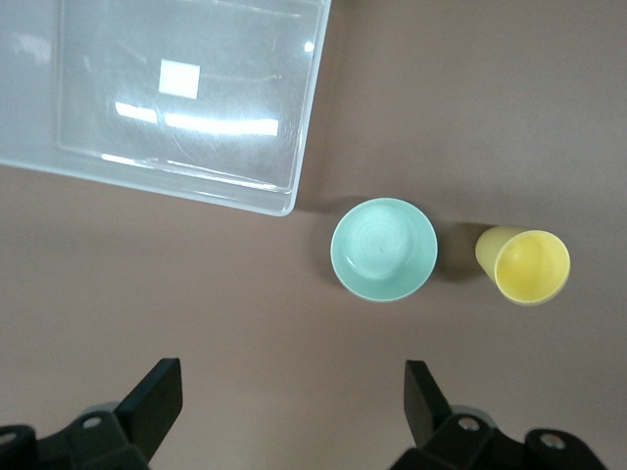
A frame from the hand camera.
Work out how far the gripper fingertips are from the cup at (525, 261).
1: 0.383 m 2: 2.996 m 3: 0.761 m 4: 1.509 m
1: 0.383 m
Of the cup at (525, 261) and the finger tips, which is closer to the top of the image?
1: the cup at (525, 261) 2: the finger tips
1: the cup at (525, 261)
